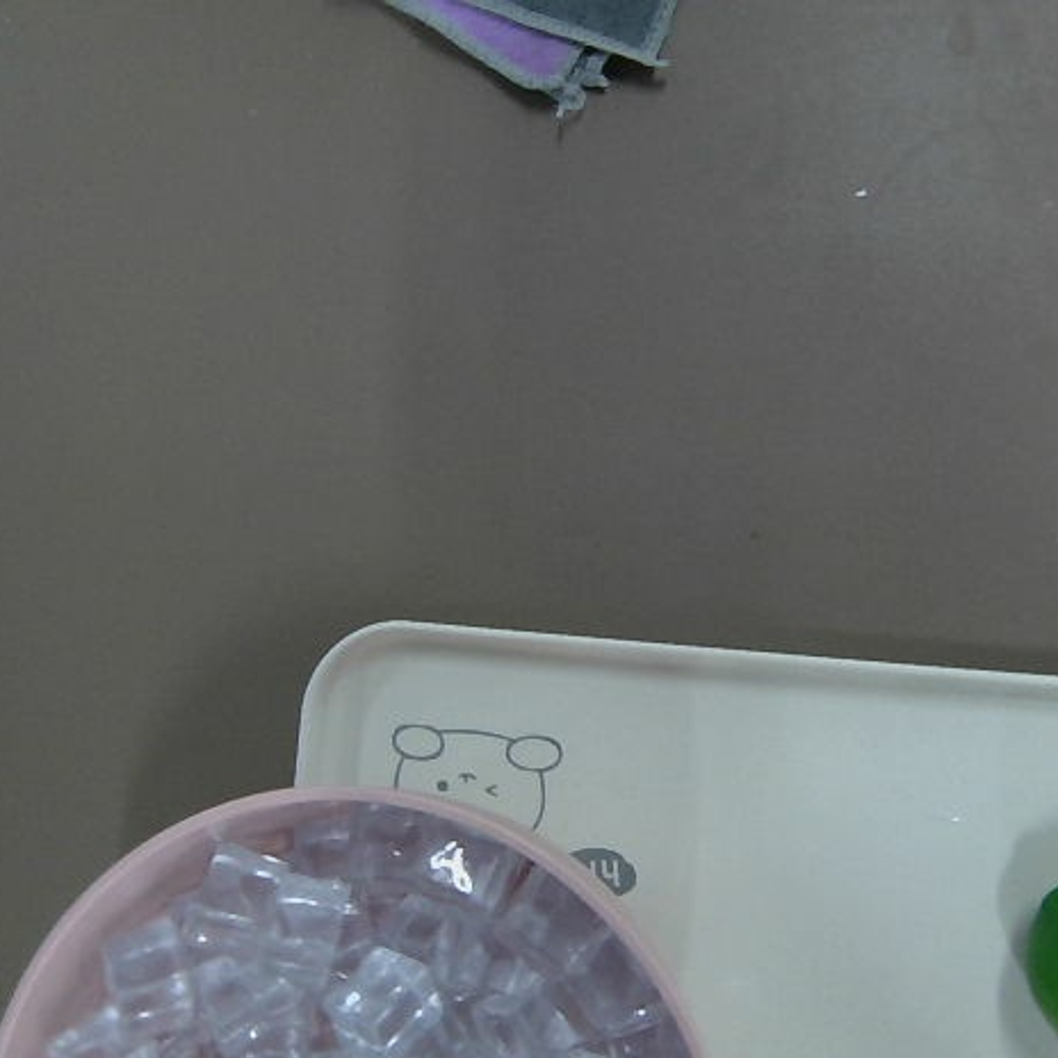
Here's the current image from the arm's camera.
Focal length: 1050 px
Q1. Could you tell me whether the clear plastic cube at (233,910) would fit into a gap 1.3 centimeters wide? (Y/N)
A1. N

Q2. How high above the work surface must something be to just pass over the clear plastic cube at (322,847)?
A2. 7.9 centimeters

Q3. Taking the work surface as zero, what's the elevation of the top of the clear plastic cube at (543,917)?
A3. 8.1 centimeters

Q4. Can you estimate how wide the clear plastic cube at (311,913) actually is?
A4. 1.7 centimeters

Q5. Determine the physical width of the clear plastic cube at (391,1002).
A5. 3.0 centimeters

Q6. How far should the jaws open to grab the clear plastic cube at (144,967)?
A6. 2.2 centimeters

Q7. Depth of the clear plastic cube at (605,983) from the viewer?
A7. 28.3 centimeters

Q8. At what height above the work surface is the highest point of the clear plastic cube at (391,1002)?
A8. 6.6 centimeters

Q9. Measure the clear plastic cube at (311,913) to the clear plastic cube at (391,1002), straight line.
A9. 3.4 centimeters

